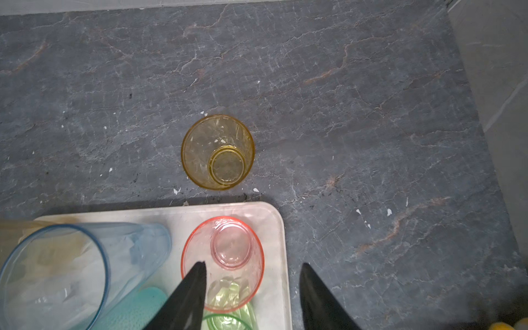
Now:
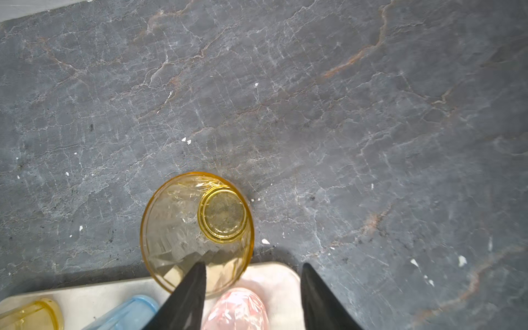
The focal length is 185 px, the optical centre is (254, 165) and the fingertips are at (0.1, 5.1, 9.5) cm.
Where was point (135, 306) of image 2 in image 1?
[149, 230]
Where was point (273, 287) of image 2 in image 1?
[259, 222]
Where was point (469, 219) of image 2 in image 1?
[394, 185]
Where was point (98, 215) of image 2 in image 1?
[127, 161]
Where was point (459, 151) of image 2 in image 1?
[389, 140]
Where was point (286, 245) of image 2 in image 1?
[271, 193]
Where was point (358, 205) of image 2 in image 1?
[323, 170]
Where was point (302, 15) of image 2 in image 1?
[293, 42]
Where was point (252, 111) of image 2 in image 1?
[254, 99]
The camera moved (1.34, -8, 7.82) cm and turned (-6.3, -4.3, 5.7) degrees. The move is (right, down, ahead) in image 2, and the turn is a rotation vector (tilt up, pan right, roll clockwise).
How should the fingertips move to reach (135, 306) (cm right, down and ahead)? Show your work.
In image 1: (149, 230)
Lens distortion: small
Without the rotation = (149, 230) rotated by (6.3, 4.3, -5.7) degrees = (175, 215)
Shift in y = 215 - 306 = -91 px
Pixels from centre = 215 - 165 = 50 px
Depth = (focal length * move down - pixels from centre * move ahead) / shift = (185 * (-8) - 50 * 7.82) / (-91) = (-1480 - 391) / (-91) = -1871 / (-91) = 20.6 cm
Right of the camera: about -13.2 cm
Down from the camera: about 14.7 cm
From the fingertips = (right, down, depth) - fingertips = (-13.2, 14.7, 20.6) - (0.1, 5.1, 9.5) = (-13.3, 9.6, 11.1) cm
Between the fingers? no
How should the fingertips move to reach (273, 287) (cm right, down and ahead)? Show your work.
In image 1: (259, 222)
Lens distortion: small
Without the rotation = (259, 222) rotated by (6.3, 4.3, -5.7) degrees = (277, 199)
Shift in y = 199 - 287 = -88 px
Pixels from centre = 199 - 165 = 34 px
Depth = (focal length * move down - pixels from centre * move ahead) / shift = (185 * (-8) - 34 * 7.82) / (-88) = (-1480 - 265.88) / (-88) = -1745.88 / (-88) = 19.8 cm
Right of the camera: about 2.1 cm
Down from the camera: about 12.2 cm
From the fingertips = (right, down, depth) - fingertips = (2.1, 12.2, 19.8) - (0.1, 5.1, 9.5) = (2.0, 7.1, 10.3) cm
Between the fingers? no
